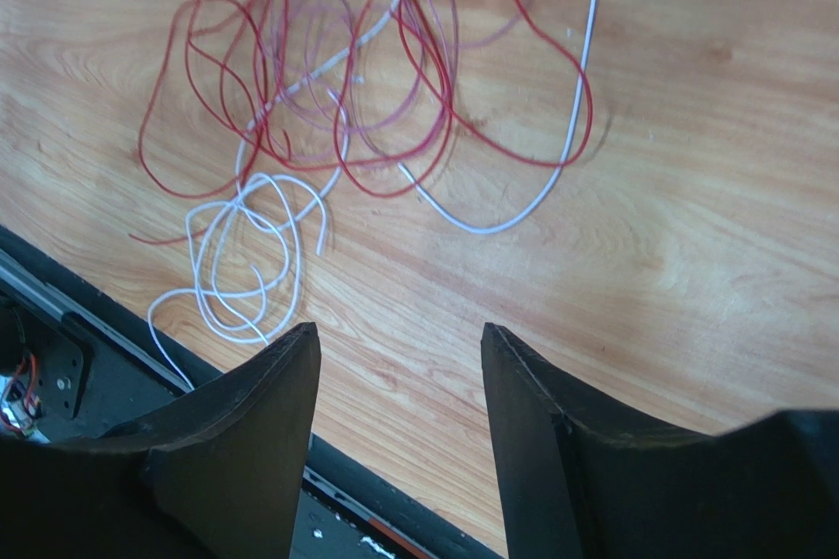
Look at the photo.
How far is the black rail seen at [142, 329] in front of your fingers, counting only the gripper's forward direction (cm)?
approx. 13.7 centimetres
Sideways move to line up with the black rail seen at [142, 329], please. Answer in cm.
20.3 centimetres left
